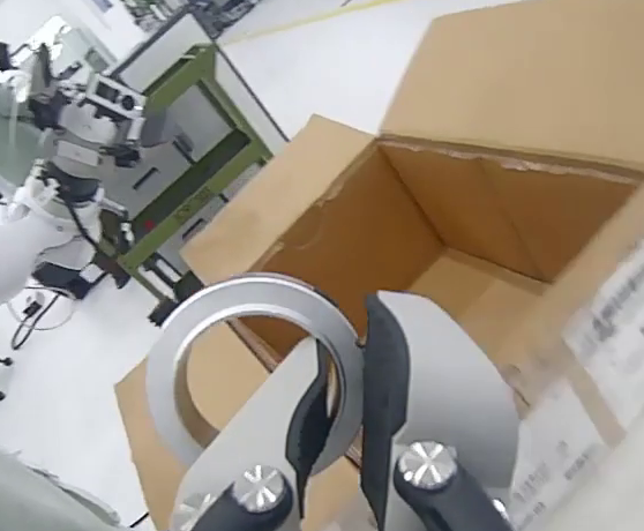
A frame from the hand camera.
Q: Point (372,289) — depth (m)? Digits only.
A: 0.60
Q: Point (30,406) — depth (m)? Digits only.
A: 2.57
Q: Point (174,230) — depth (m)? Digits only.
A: 1.90
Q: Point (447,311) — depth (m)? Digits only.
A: 0.56
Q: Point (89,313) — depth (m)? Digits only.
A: 2.96
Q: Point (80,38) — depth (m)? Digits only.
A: 6.11
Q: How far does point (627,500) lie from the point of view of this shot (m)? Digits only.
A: 0.33
